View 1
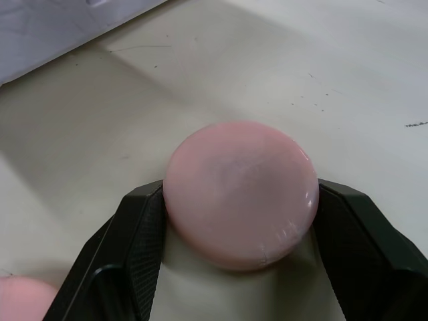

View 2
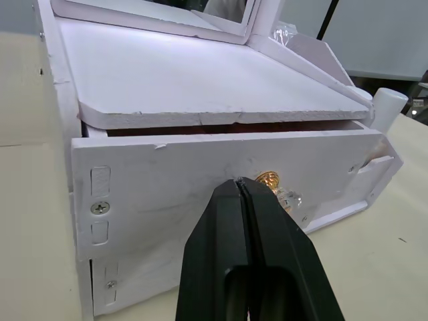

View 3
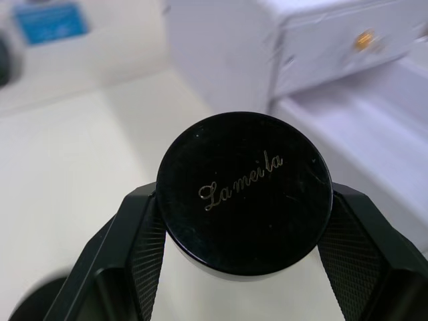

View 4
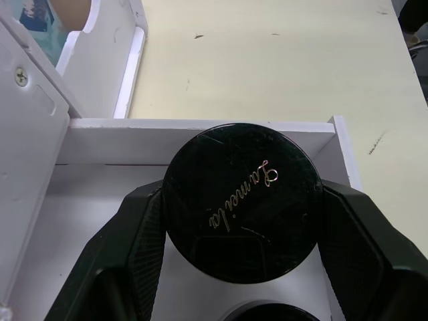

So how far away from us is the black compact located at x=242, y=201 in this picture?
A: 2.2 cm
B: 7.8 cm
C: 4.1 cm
B
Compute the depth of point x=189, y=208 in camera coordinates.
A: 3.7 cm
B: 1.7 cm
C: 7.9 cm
C
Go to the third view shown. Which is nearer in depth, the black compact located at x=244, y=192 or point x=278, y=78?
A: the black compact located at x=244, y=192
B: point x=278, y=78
A
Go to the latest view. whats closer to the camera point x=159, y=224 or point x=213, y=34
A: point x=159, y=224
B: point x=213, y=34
A
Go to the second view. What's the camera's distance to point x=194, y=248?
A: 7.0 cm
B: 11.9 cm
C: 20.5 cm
A
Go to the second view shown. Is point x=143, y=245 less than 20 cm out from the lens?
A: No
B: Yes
B
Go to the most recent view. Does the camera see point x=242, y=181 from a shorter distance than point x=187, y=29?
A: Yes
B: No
A
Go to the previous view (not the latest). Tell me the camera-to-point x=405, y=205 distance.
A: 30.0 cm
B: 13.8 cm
B
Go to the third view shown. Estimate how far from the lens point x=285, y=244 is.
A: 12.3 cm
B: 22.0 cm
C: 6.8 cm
C
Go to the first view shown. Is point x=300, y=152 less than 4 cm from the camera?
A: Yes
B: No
B
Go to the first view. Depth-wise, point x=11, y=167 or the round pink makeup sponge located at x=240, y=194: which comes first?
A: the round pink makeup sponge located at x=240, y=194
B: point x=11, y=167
A
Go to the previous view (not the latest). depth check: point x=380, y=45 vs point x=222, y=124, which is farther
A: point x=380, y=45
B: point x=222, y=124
A
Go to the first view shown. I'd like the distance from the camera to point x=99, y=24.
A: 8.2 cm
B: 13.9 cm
B
